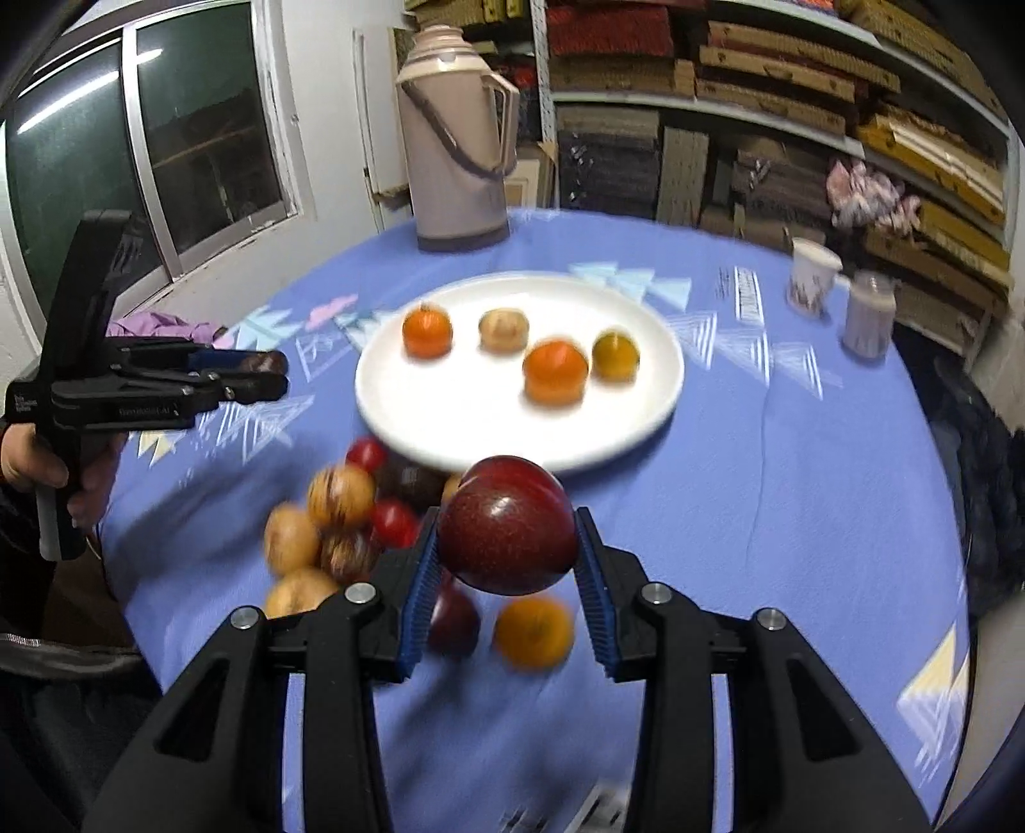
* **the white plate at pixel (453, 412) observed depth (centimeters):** 29
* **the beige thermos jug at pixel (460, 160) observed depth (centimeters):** 46
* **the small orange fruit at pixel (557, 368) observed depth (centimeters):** 26
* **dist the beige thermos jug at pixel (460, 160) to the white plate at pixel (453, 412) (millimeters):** 393
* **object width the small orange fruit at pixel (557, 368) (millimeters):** 45
